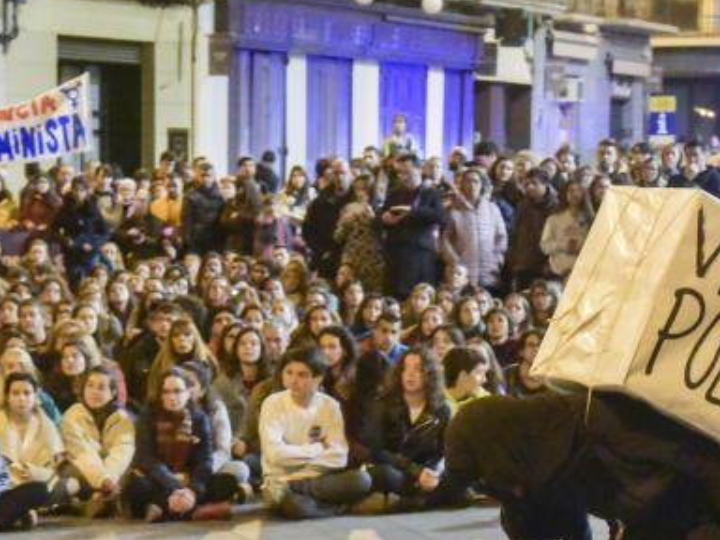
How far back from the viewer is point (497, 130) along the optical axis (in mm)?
39738

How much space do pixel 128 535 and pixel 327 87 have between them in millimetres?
21795

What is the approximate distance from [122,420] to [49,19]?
15.7m

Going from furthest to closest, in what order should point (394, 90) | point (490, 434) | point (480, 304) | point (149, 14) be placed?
point (394, 90), point (149, 14), point (480, 304), point (490, 434)

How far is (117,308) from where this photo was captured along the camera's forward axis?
16.7 meters

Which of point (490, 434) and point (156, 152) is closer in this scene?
point (490, 434)

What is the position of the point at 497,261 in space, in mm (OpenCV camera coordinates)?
(1269, -76, 20587)

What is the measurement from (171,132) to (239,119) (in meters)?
1.60

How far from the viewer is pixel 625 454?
20.7 ft

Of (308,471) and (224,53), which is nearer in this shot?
(308,471)

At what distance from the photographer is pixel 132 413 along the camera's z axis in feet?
44.2

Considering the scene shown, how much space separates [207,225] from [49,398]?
24.9 ft

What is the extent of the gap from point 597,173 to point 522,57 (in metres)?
17.4

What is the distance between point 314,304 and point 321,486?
236 centimetres

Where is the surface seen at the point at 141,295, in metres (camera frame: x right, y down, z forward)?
(-1.61, 0.19, 16.42)

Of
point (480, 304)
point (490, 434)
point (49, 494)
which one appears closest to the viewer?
point (490, 434)

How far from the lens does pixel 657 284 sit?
6361 mm

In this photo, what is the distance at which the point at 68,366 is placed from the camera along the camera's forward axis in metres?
14.0

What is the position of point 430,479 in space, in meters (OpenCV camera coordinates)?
(0.42, 1.25, 13.33)

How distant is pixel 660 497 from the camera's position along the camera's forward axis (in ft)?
20.8

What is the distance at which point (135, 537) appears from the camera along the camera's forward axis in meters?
12.5

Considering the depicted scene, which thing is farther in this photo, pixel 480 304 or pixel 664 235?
pixel 480 304

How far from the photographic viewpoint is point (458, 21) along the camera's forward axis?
37.0 meters
